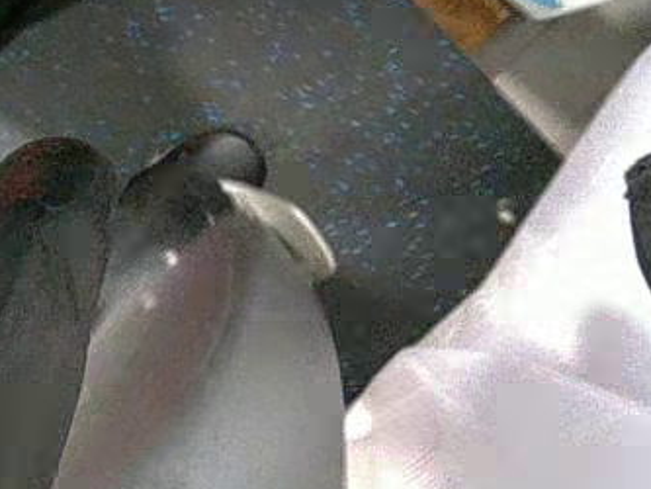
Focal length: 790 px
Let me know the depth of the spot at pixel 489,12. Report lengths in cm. Around 65.8 cm.
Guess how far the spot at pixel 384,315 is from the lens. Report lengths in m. The spot at pixel 384,315 sits about 0.638 m away.
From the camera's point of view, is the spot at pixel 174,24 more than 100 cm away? No
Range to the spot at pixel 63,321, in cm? 7.9 cm, roughly.
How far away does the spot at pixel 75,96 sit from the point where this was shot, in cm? The camera is 59.8 cm from the spot at pixel 75,96.
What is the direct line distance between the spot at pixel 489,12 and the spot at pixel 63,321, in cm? Around 63.4 cm.
